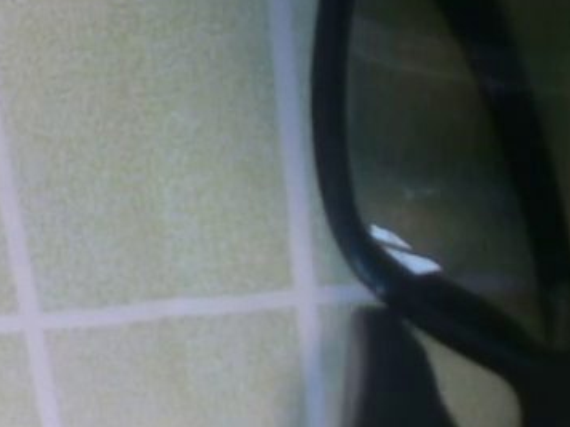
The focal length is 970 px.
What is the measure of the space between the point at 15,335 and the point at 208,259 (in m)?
0.033

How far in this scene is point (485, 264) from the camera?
142 millimetres

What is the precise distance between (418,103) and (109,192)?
46 millimetres

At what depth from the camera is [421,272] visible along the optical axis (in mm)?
142

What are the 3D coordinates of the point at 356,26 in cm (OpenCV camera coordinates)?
(0.9, -2.5, 13.0)

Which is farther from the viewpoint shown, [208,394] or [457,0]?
[208,394]

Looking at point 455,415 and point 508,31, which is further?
point 455,415

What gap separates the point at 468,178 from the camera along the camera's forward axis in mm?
137

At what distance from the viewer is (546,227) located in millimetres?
138

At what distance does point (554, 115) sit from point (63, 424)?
0.285 ft

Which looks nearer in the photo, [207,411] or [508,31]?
[508,31]

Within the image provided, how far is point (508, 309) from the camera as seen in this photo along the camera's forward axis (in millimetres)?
143

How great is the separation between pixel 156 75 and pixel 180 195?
18 mm

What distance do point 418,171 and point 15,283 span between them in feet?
0.204

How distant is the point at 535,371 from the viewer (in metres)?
0.143

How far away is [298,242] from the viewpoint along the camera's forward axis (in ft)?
0.471

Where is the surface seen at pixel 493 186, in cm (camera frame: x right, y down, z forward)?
(2.9, -0.4, 13.7)

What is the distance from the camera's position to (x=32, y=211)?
0.464 ft

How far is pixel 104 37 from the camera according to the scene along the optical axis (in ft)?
0.438

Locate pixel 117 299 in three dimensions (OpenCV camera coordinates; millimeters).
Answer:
(-25, 13, 146)
